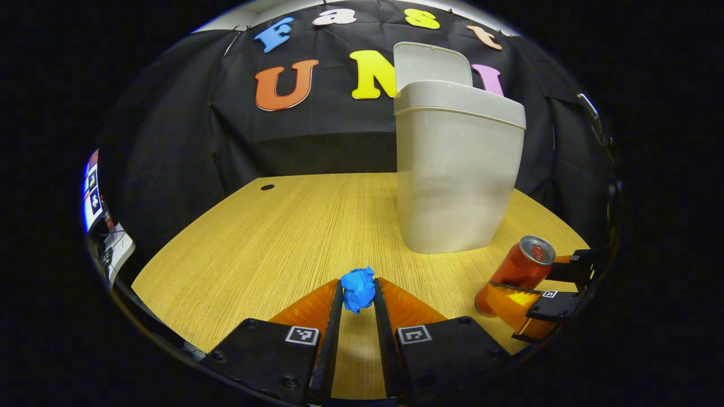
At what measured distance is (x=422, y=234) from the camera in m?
0.253

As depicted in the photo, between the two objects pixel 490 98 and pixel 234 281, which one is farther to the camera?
pixel 234 281

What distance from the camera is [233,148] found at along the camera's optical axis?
629 mm

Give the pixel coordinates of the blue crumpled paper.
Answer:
[357, 290]

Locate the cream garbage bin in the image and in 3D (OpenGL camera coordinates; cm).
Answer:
[458,169], at (12.0, 5.3, -19.6)

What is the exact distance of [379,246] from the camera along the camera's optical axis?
0.974 ft

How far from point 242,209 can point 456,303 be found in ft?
1.778

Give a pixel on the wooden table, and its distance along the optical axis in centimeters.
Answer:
[255, 243], 29.6 centimeters

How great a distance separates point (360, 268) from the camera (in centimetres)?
24.9

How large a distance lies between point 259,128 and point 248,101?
171mm

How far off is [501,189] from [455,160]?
9.8 centimetres

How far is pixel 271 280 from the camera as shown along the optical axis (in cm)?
21.9

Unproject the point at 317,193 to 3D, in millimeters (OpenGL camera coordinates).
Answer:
(-134, 49, -534)

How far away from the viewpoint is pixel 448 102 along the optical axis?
0.157 m

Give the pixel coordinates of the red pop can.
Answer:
[517, 268]

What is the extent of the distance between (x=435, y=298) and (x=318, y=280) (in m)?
0.158

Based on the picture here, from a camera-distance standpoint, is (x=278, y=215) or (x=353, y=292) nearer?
(x=353, y=292)

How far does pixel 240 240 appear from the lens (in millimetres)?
301

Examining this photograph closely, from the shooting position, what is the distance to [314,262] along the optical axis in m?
0.260

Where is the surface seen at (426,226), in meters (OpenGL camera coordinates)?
(0.093, -0.032, -0.244)

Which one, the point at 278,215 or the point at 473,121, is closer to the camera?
the point at 473,121
